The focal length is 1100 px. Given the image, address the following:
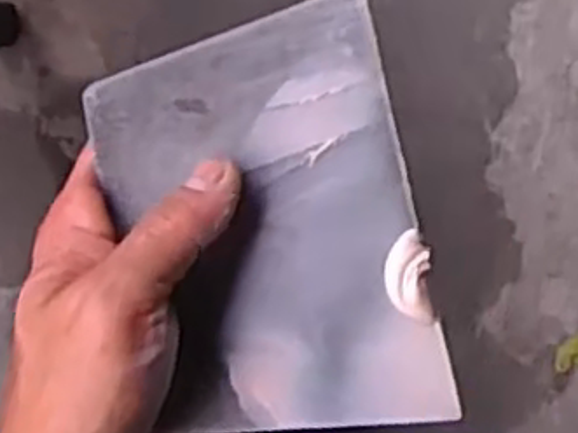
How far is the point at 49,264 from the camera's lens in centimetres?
33.9

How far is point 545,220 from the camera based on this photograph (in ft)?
4.250

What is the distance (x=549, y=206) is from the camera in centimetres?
129.2

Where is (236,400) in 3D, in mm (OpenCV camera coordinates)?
(-16, 58, 355)

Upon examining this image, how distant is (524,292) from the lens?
1.316m

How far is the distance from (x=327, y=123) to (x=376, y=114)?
0.054ft

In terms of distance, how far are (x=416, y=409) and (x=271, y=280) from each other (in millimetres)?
62

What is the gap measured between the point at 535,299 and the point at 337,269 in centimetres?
100.3

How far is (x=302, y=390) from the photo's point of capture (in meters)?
0.356

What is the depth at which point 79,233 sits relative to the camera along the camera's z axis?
0.347 meters

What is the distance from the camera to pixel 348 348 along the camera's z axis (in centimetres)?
35.7

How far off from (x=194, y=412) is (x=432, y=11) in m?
0.970

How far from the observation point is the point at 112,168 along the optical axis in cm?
35.5

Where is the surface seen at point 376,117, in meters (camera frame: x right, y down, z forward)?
(0.029, -0.032, 0.360)

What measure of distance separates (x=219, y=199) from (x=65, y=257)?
49mm

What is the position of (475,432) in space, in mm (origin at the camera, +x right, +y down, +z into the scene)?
(227, 260, 1348)

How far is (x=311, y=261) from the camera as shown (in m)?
0.358

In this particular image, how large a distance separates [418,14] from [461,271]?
30.8 cm
